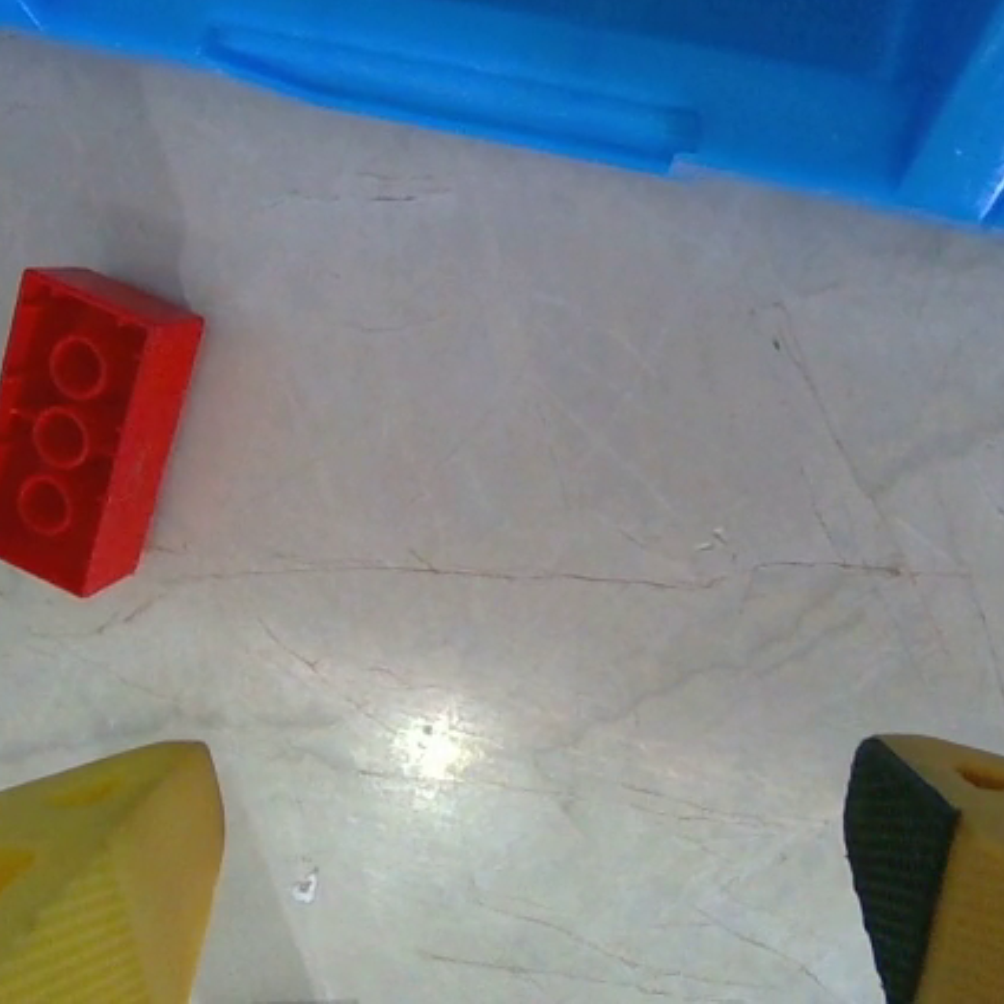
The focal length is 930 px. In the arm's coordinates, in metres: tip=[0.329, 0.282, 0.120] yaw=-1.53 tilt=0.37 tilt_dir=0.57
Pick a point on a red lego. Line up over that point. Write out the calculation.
Red lego: pixel (83, 428)
Where the gripper would land: (629, 537)
Offset right in the picture ≈ -0.111 m
Offset up in the picture ≈ 0.025 m
Picture right, in the arm's axes = (cos(yaw), sin(yaw)) = (cos(-1.53), sin(-1.53)) = (0.041, -0.999)
Picture up, in the arm's axes = (-sin(yaw), cos(yaw)) = (0.999, 0.041)
Move = offset right × picture right + offset up × picture up = -0.111 × (0.041, -0.999) + 0.025 × (0.999, 0.041) = (0.020, 0.112) m
Target = tip + move = (0.329, 0.282) + (0.020, 0.112) = (0.349, 0.394) m
Distance to move = √(0.020² + 0.112²) = 0.114 m
Lined up already (within 0.02 m)? 0.114 ≥ 0.02, so no
